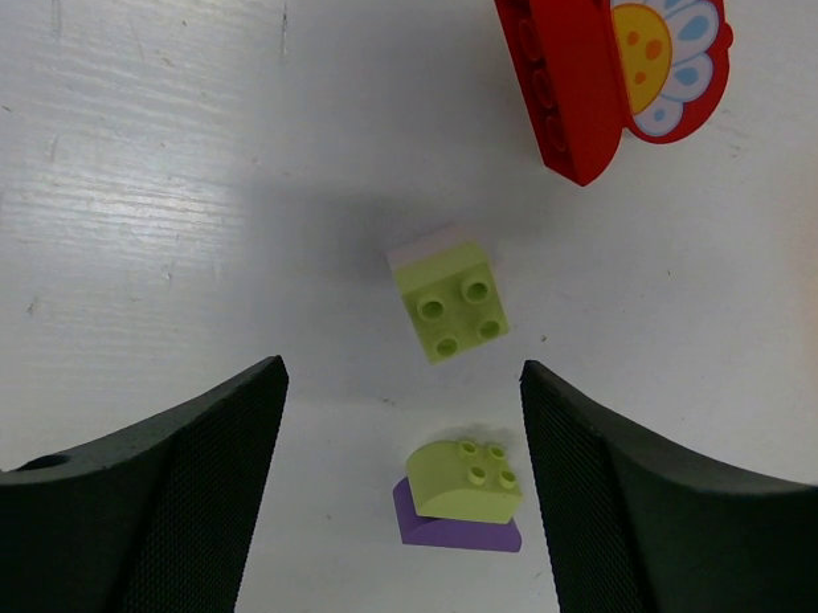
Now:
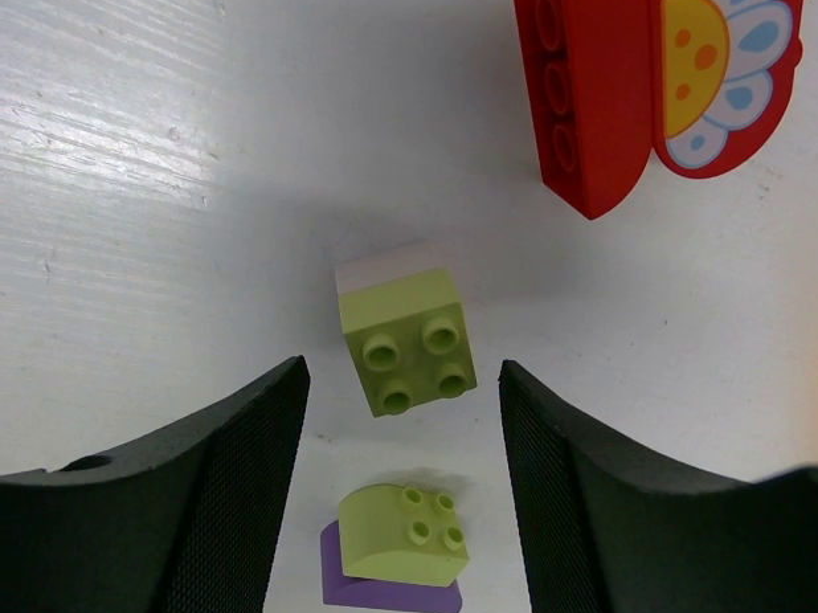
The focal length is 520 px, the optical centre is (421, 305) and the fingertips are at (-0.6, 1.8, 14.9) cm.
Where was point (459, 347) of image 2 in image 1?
[491, 297]
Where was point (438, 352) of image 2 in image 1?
[476, 303]
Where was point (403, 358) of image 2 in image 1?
[449, 310]
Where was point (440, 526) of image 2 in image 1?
[494, 469]
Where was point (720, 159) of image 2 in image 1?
[681, 125]
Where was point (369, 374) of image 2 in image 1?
[424, 325]
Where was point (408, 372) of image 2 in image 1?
[453, 322]
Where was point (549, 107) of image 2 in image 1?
[540, 104]
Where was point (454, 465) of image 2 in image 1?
[502, 419]
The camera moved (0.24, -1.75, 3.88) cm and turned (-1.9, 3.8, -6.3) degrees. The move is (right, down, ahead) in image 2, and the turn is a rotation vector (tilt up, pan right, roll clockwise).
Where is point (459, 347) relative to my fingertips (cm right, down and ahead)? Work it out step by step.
Same point in image 1: (491, 297)
Lens distortion: small
Without the rotation = (491, 297) rotated by (1.9, -3.8, 6.3) degrees = (458, 286)
Shift in y = 286 - 347 = -61 px
Pixels from centre = 286 - 305 = -19 px
Depth = (focal length × move down - pixels from centre × move ahead) / shift = (520 × (-1.75) - (-19) × 3.88) / (-61) = (-910 - (-73.72)) / (-61) = -836.28 / (-61) = 13.7 cm
Right of the camera = (x - centre x) × depth / focal length = (459 - 421) × 13.7 / 520 = 1.0 cm
Down from the camera = (y - centre y) × depth / focal length = (347 - 305) × 13.7 / 520 = 1.1 cm
Offset = (right, down, depth) - fingertips = (1.0, 1.1, 13.7) - (-0.6, 1.8, 14.9) = (1.6, -0.7, -1.2) cm
Between the fingers? maybe
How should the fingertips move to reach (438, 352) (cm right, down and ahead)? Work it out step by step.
Same point in image 1: (476, 303)
Lens distortion: small
Without the rotation = (476, 303) rotated by (1.9, -3.8, 6.3) degrees = (442, 290)
Shift in y = 290 - 352 = -62 px
Pixels from centre = 290 - 305 = -15 px
Depth = (focal length × move down - pixels from centre × move ahead) / shift = (520 × (-1.75) - (-15) × 3.88) / (-62) = (-910 - (-58.2)) / (-62) = -851.8 / (-62) = 13.7 cm
Right of the camera = (x - centre x) × depth / focal length = (438 - 421) × 13.7 / 520 = 0.4 cm
Down from the camera = (y - centre y) × depth / focal length = (352 - 305) × 13.7 / 520 = 1.2 cm
Offset = (right, down, depth) - fingertips = (0.4, 1.2, 13.7) - (-0.6, 1.8, 14.9) = (1.0, -0.6, -1.2) cm
Between the fingers? maybe
